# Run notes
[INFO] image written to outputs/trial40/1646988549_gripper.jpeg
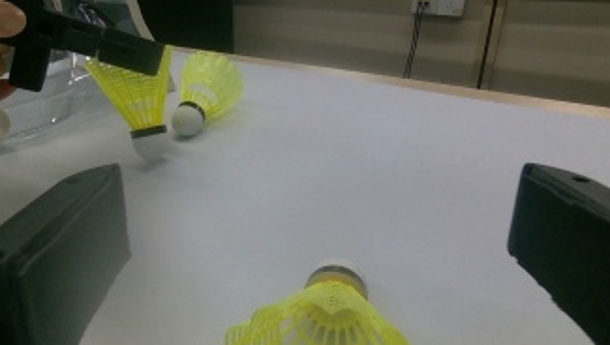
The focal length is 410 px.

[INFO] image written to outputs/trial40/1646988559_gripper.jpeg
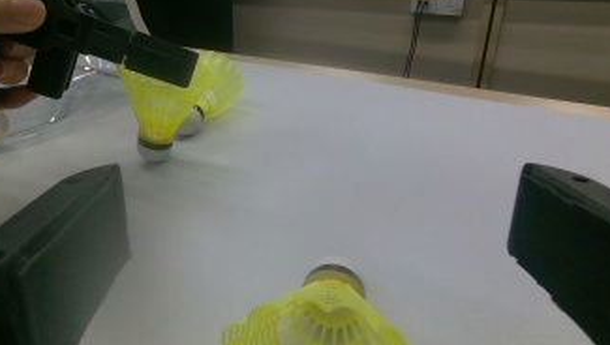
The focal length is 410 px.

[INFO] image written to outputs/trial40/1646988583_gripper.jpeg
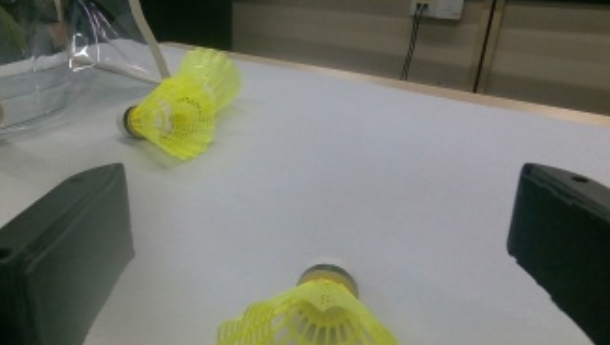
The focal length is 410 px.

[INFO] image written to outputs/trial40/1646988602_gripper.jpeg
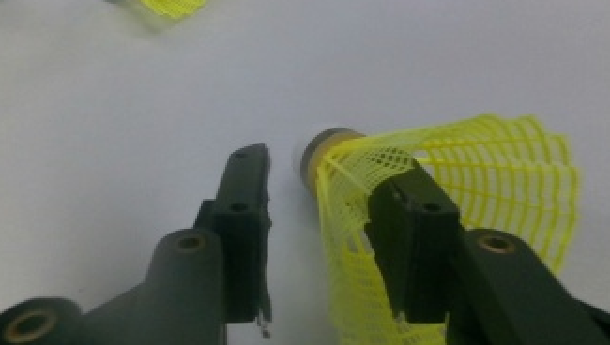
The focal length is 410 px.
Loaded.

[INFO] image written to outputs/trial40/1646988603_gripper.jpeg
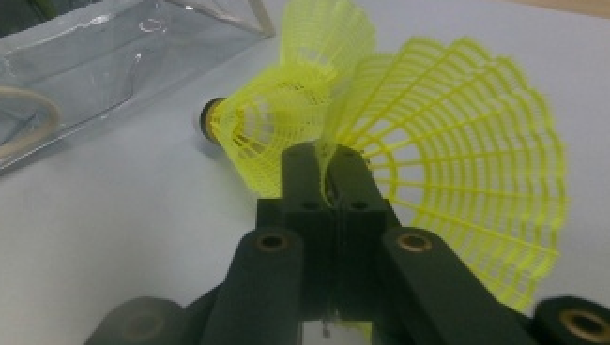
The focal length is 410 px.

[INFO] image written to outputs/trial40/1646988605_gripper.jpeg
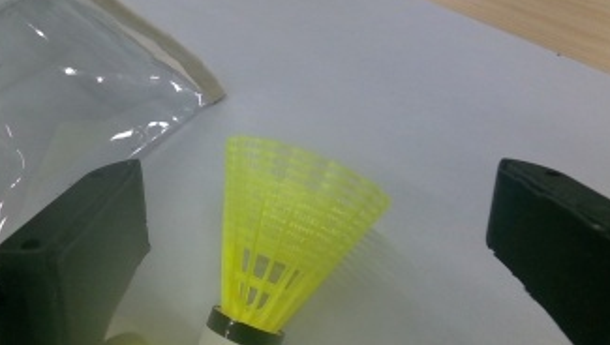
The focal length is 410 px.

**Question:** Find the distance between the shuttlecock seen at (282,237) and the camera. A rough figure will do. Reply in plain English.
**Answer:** It's 0.13 meters away.

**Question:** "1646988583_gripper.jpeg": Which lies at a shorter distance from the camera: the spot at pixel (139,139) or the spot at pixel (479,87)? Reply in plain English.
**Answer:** The spot at pixel (139,139) sits closer.

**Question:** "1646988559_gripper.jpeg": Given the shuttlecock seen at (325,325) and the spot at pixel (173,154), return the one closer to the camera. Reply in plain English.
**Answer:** The shuttlecock seen at (325,325) sits closer.

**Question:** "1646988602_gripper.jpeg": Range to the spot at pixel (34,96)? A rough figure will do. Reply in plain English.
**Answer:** It's about 0.20 meters away.

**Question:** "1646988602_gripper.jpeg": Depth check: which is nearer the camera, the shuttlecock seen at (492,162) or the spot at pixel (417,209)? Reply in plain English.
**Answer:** The spot at pixel (417,209) is nearer the lens.

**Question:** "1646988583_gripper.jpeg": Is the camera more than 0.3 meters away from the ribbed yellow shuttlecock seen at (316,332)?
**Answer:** No.

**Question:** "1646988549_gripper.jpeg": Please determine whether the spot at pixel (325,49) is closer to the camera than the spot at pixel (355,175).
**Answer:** No.

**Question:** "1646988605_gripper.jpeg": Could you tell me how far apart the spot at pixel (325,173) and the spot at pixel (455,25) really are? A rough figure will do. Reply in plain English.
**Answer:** Just about 0.16 meters.

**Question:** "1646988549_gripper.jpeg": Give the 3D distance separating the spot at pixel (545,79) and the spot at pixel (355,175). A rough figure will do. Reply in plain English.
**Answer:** About 1.35 meters apart.

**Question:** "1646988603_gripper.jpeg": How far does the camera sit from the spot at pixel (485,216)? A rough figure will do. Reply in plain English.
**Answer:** Roughly 0.12 meters from the viewpoint.

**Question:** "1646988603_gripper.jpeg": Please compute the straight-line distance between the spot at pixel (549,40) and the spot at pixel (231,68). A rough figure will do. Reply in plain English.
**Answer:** Around 0.22 meters, point to point.

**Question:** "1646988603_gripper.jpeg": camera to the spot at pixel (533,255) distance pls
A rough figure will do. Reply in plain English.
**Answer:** The depth is 0.11 meters.

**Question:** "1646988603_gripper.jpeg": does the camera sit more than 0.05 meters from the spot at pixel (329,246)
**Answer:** Yes.

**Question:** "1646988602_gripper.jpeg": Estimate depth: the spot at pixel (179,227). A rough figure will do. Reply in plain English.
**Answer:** About 0.15 meters from the camera.

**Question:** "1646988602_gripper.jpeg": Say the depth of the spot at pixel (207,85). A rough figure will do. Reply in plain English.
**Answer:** 0.20 meters, roughly.

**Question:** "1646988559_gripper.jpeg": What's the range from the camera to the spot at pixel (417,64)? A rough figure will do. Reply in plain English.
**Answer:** 1.54 meters, roughly.

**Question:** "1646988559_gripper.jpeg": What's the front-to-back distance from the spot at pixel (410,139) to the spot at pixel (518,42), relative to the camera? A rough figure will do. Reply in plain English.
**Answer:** By about 1.01 meters.

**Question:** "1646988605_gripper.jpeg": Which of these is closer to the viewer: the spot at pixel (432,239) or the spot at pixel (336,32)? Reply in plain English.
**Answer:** The spot at pixel (432,239) is closer.

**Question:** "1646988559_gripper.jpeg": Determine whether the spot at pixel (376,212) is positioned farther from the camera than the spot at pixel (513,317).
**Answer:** Yes.

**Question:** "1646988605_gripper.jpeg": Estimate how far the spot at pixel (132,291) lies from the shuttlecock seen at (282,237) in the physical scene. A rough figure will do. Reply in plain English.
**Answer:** It comes to 0.08 meters.

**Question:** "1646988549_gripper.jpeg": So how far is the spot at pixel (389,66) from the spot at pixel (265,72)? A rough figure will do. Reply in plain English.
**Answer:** That's roughly 1.17 meters.

